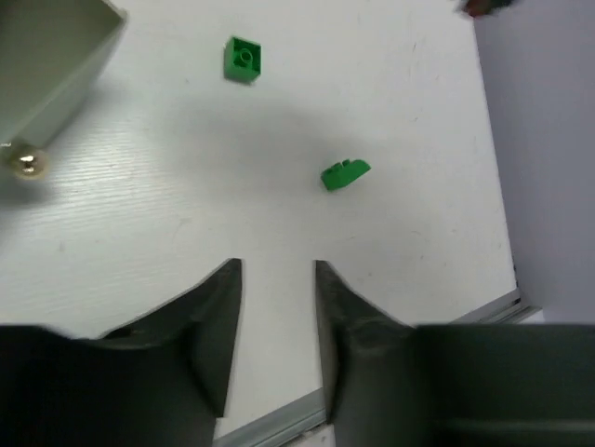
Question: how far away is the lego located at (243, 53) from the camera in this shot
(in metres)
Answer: 0.364

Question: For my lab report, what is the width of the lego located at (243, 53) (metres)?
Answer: 0.037

